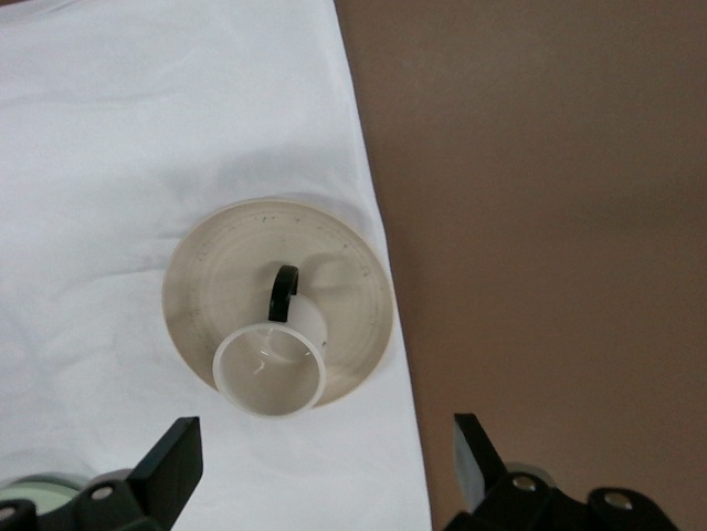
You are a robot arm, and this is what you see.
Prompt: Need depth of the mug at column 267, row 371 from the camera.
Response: 44.5 centimeters.

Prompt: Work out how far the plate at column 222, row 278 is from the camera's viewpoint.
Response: 42.5 centimeters.

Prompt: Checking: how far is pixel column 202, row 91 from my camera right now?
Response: 37.3 centimeters.

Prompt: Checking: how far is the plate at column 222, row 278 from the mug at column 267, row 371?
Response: 10.7 centimeters.

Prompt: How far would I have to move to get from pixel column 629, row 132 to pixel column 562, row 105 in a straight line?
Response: 6.6 centimeters.

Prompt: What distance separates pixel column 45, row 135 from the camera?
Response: 39.0 centimeters.

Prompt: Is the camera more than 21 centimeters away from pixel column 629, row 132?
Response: Yes.

